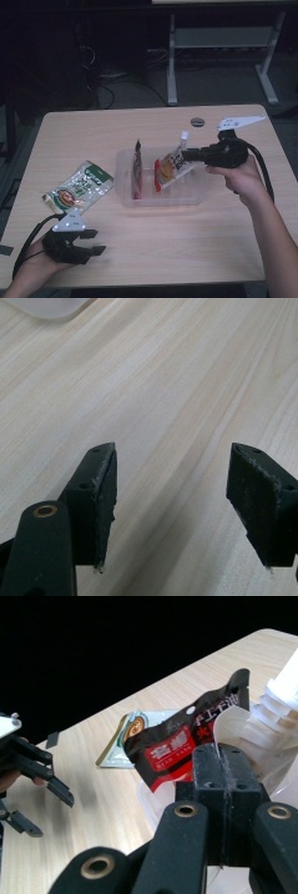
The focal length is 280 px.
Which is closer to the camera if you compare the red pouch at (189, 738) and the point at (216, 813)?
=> the point at (216, 813)
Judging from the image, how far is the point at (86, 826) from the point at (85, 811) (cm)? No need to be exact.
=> 3 cm
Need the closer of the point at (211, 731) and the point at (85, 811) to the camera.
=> the point at (211, 731)
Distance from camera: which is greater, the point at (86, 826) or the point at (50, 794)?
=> the point at (50, 794)
